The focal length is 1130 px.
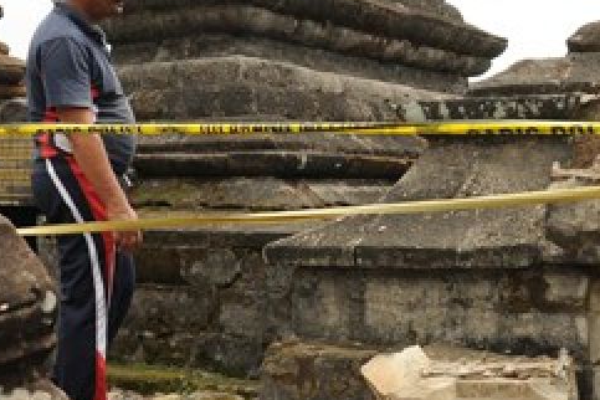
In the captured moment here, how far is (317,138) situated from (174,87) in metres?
1.18

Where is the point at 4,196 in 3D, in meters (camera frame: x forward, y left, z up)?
(7.11, 1.82, 0.02)

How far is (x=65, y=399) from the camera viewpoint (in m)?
2.21

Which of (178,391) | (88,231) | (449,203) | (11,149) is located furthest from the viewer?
(11,149)

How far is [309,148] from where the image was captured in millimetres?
6857

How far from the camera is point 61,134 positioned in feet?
15.2

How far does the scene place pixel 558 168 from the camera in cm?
417

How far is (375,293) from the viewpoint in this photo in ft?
14.2

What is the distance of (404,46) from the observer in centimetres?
924

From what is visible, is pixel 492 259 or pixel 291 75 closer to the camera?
pixel 492 259

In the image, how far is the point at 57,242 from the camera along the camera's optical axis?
479cm

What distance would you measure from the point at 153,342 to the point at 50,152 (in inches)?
84.1

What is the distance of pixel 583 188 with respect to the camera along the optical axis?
377cm

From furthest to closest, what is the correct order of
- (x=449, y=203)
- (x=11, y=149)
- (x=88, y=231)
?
(x=11, y=149), (x=88, y=231), (x=449, y=203)

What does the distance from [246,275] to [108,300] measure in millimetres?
1537

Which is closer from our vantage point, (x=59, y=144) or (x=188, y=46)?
(x=59, y=144)

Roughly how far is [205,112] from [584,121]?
358 cm

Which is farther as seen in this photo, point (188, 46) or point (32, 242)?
point (188, 46)

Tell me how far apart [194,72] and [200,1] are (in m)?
0.58

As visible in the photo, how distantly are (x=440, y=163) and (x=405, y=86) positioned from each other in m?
4.58

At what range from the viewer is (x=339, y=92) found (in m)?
8.04

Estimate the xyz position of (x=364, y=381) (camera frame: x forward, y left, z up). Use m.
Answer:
(4.15, -0.24, -0.67)

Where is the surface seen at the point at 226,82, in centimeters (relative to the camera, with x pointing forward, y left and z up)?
(742, 47, 76)
